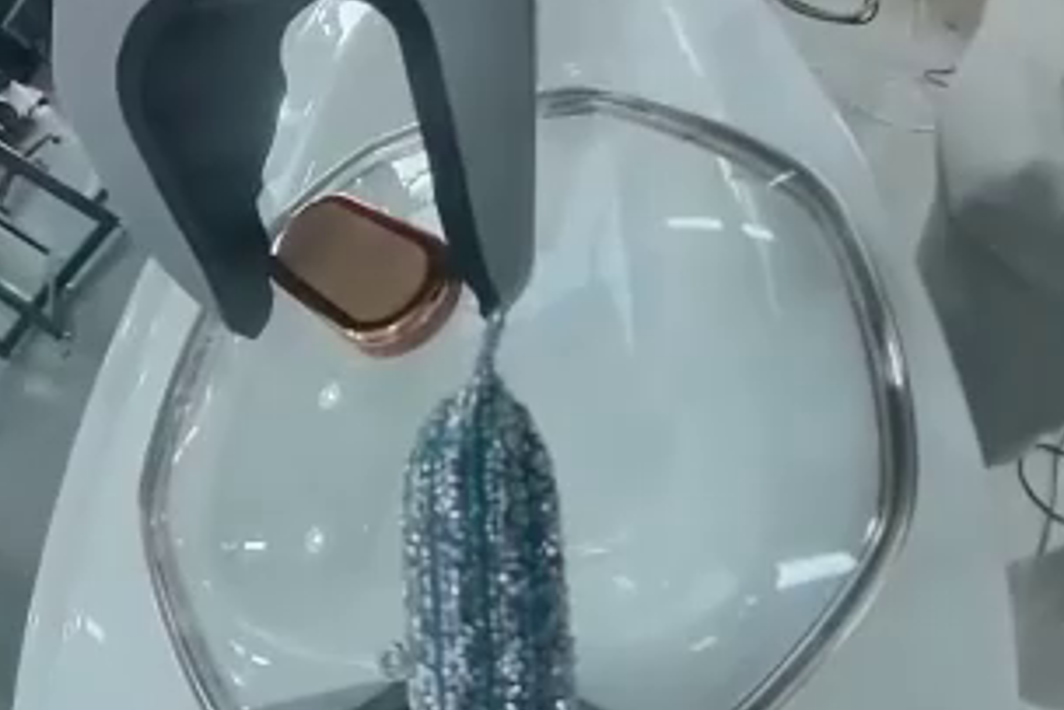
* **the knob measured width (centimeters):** 3.6
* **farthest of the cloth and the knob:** knob
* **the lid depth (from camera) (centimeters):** 16.2
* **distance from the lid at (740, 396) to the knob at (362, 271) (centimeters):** 12.6
